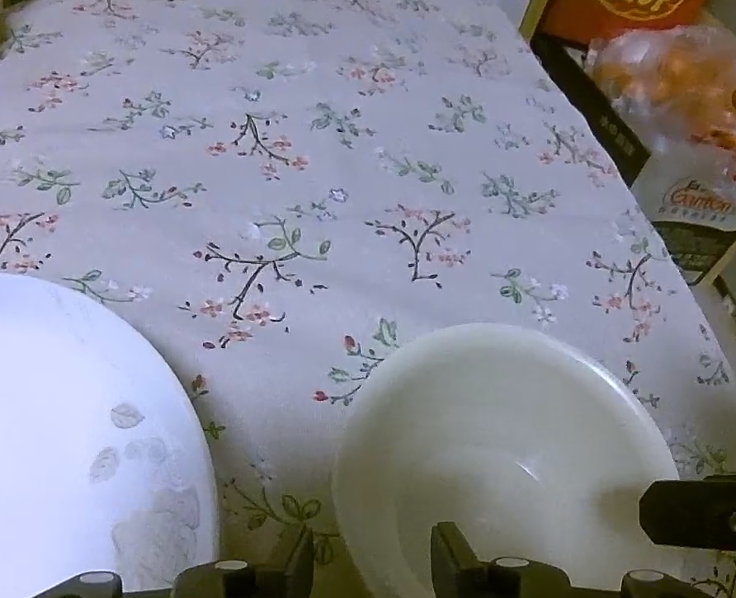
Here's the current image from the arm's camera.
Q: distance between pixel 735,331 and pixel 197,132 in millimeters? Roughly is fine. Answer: roughly 814 millimetres
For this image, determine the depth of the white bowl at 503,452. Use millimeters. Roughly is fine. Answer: roughly 200 millimetres
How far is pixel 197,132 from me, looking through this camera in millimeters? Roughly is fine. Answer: roughly 328 millimetres
